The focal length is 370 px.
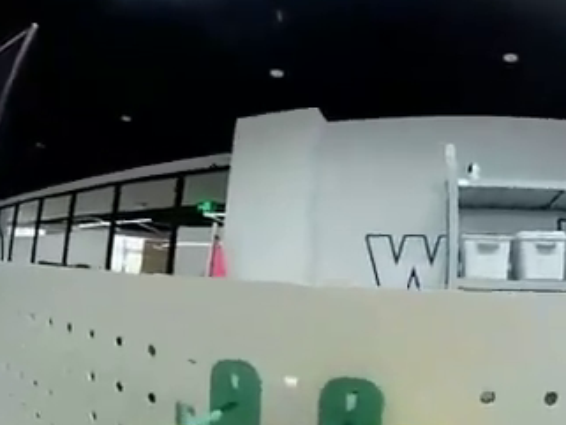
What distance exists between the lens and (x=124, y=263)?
13.370 feet

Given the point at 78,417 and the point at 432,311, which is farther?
the point at 78,417

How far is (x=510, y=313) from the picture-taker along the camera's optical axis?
113mm

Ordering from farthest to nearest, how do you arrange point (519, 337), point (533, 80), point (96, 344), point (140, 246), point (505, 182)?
point (140, 246) → point (533, 80) → point (505, 182) → point (96, 344) → point (519, 337)

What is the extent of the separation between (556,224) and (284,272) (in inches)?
78.62

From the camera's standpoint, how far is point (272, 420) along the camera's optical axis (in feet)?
0.455

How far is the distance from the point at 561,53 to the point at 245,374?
2721mm

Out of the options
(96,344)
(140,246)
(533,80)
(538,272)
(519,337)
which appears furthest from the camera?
(140,246)

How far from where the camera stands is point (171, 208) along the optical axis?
4.004 m

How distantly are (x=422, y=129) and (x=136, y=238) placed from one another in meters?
3.236

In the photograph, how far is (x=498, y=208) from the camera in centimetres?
219.5

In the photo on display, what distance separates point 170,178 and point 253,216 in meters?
1.747

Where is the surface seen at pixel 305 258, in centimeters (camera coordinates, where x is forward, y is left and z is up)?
(261.0, -16.2, -32.2)

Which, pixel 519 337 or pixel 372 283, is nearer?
pixel 519 337

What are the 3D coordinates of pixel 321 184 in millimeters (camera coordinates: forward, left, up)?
(2864, -298, 219)

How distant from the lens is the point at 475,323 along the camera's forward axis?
11.8cm

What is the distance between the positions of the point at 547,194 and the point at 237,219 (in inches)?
86.40

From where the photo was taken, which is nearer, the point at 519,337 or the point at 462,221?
the point at 519,337

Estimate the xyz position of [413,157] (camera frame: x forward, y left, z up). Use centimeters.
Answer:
(267.5, -97.5, 42.8)

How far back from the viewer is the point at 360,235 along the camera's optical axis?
267.4 cm

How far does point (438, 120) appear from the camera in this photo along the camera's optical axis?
8.774 ft

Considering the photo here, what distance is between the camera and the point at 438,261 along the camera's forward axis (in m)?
2.411

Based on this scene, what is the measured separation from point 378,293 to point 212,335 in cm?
7.6
